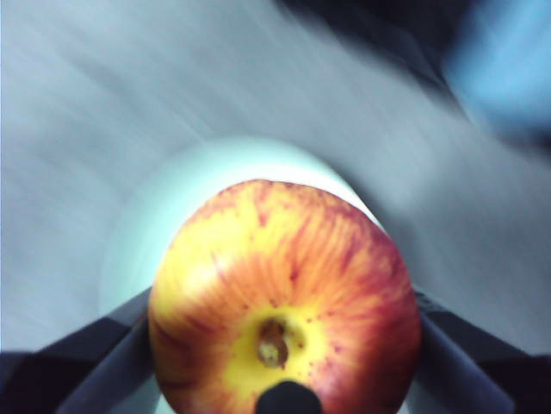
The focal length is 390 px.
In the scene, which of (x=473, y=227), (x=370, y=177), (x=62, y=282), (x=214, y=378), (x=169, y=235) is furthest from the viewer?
(x=62, y=282)

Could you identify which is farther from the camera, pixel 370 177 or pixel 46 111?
pixel 46 111

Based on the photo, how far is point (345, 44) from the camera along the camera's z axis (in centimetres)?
29.4

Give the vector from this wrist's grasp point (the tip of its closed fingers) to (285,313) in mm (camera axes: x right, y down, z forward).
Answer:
(1, -4, -53)

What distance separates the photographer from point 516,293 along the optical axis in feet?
0.76

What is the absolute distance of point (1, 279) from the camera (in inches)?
12.80

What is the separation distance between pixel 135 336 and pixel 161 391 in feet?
0.05

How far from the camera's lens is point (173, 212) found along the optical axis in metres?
0.30

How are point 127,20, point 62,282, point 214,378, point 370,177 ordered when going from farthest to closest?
point 127,20
point 62,282
point 370,177
point 214,378

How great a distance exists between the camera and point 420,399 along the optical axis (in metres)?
0.09

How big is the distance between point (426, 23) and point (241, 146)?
15.3 cm

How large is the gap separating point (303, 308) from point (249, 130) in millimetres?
237

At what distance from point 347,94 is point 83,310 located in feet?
0.85

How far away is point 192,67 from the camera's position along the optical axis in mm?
326

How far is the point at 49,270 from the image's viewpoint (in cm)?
31.6

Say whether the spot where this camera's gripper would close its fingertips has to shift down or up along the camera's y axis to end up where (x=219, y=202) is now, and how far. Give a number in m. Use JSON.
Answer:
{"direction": "up", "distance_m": 0.027}

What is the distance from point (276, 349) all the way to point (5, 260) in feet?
1.11

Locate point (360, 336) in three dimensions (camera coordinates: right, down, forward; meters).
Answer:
(0.016, 0.027, 0.080)

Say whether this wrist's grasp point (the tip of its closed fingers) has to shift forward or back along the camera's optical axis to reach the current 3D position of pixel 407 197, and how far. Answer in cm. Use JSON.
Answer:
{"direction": "forward", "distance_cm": 12.6}

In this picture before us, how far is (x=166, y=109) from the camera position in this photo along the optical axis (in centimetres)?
32.4

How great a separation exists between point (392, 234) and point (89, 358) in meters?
0.22

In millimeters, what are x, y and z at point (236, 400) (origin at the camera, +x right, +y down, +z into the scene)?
(-10, 41, 82)

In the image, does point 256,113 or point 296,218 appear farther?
point 256,113

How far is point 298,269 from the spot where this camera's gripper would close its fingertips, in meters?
0.06

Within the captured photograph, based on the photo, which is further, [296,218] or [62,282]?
[62,282]

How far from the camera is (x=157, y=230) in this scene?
29.3 centimetres

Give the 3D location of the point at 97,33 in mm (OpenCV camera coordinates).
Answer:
(-170, -159, 360)
